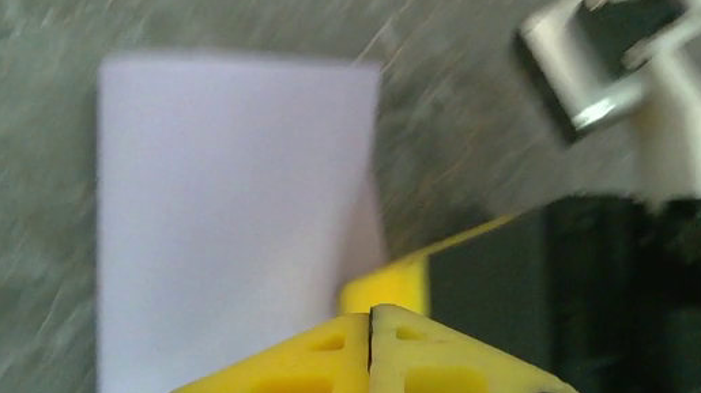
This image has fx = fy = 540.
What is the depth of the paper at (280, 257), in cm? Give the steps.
Real span ~ 8.6 cm
Edges: (99, 256), (382, 258)
Span in pixels = sqrt((382 - 99)**2 + (258 - 256)**2) = 283 px
Distance from the camera = focal length * real span / span in pixels = 540 * 8.6 / 283 = 16.4 cm
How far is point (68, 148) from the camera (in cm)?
13.4
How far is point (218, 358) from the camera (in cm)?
14.6
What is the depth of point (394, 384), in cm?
6.6
